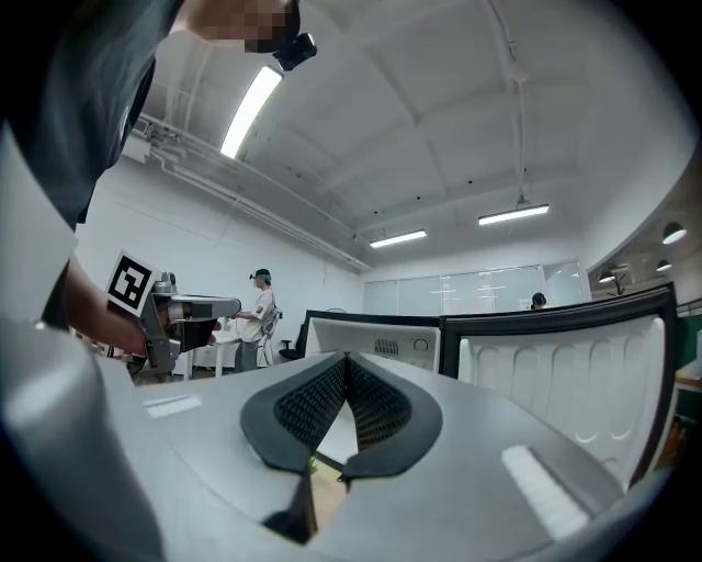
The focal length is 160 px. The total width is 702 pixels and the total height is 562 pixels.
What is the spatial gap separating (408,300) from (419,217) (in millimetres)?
2178

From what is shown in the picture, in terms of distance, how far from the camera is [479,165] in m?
2.23

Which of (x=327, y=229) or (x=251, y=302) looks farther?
(x=327, y=229)

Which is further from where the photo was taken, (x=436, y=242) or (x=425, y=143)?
(x=436, y=242)

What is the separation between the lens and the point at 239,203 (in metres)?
2.36

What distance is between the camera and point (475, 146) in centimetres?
193.4

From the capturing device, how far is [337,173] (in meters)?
3.00

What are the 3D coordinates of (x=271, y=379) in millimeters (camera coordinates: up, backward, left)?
(-48, -67, 38)

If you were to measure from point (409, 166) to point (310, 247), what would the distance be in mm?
2811

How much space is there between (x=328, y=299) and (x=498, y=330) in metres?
4.18

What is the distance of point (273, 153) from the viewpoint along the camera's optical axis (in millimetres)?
2476

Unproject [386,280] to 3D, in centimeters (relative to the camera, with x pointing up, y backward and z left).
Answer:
(-8.7, -491.8, -107.5)

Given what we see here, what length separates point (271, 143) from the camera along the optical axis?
89.72 inches

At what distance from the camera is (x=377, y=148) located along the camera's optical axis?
2397mm

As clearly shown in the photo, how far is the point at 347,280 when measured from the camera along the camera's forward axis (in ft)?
15.95

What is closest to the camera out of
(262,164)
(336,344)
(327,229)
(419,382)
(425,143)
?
(419,382)

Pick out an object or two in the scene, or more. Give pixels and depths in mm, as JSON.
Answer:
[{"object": "fridge", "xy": [373, 335], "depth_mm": 614}]

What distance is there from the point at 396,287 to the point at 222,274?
4194 millimetres
